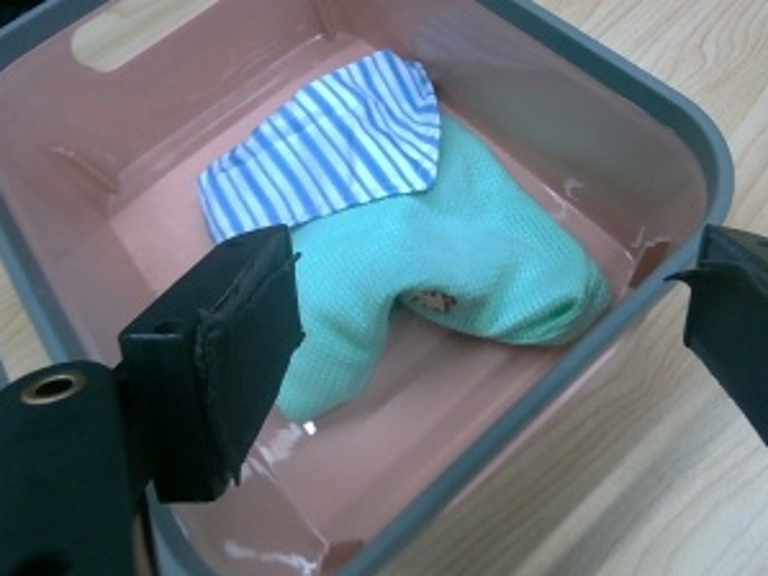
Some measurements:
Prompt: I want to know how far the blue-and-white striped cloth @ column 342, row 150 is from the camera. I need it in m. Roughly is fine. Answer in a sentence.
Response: Measured from the camera, the blue-and-white striped cloth @ column 342, row 150 is 0.24 m away.

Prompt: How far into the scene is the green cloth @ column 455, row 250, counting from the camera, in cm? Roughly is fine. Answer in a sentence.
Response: The camera is separated from the green cloth @ column 455, row 250 by 21 cm.

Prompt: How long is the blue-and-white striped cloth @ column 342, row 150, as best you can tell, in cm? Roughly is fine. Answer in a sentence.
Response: Taking its longest dimension, the blue-and-white striped cloth @ column 342, row 150 measures about 11 cm.

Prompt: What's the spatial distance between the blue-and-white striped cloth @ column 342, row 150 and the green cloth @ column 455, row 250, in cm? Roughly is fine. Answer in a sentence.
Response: The straight-line distance between the blue-and-white striped cloth @ column 342, row 150 and the green cloth @ column 455, row 250 is 7 cm.

